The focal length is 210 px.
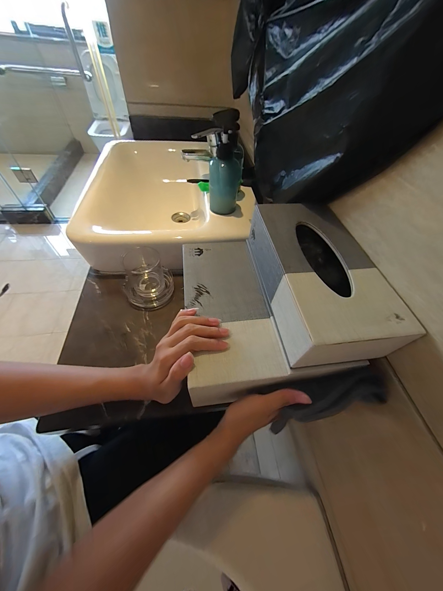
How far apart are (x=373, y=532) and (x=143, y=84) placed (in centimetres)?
163.4

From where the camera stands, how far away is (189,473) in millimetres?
247

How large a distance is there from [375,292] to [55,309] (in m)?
1.523

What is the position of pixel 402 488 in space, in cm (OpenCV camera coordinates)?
(39.6, 42.2, 45.6)

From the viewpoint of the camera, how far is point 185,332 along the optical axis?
10.40 inches

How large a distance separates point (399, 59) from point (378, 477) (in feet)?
2.434

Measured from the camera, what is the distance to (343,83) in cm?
21.4

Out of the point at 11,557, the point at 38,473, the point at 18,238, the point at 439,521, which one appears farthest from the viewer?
the point at 18,238

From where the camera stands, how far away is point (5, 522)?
0.248 m

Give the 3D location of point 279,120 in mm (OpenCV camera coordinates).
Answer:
(90, -269, 321)

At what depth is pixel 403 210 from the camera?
0.221 meters

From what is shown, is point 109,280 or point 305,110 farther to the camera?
point 109,280

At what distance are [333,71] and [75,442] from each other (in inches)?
25.93

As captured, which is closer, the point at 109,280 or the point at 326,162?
the point at 326,162

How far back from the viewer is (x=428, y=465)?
46.1 centimetres

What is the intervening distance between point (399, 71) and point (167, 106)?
1.006 m

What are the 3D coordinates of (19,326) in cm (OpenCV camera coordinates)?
(-110.7, 17.0, 114.1)

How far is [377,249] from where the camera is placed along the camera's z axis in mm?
254

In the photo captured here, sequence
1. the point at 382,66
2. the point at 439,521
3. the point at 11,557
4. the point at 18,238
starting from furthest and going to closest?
the point at 18,238
the point at 439,521
the point at 11,557
the point at 382,66

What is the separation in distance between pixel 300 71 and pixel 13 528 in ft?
2.238

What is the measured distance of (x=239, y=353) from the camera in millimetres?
266

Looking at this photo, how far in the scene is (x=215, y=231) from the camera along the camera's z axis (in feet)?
1.524

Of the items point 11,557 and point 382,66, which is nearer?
point 382,66
